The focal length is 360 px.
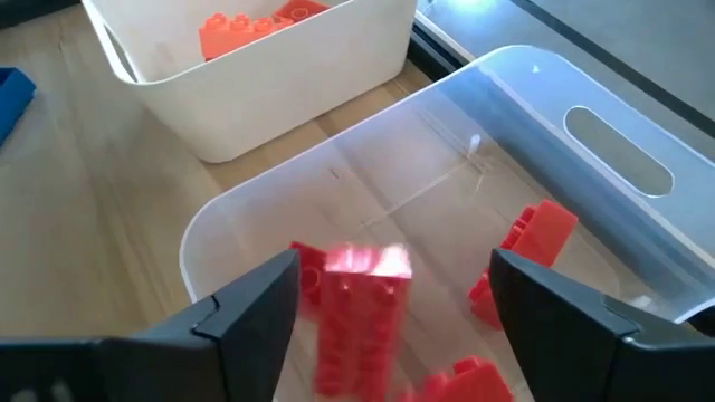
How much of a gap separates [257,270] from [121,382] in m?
0.049

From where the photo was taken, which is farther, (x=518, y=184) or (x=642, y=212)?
(x=518, y=184)

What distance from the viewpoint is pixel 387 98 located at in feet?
0.921

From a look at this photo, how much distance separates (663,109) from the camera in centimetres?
135.6

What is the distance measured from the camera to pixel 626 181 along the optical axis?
188 mm

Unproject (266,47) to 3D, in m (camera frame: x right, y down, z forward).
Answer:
(-0.053, -0.084, 0.196)

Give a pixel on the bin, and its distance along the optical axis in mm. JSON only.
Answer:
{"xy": [448, 145], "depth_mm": 253}

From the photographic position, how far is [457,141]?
25.3 centimetres

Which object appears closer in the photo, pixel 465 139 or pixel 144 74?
pixel 465 139

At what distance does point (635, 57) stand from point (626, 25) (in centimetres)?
22.0

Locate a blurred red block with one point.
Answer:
[360, 302]

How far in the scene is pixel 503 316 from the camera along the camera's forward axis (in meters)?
0.096

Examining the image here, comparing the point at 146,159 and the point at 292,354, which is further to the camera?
the point at 146,159

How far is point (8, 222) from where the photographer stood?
0.236m

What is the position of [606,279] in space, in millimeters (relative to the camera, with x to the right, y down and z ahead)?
(137, 44, 204)

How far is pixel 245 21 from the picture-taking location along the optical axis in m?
0.253

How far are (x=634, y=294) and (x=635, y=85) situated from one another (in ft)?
5.302

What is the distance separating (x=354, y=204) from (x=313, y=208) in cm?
2.7

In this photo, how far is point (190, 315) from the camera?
0.067 metres
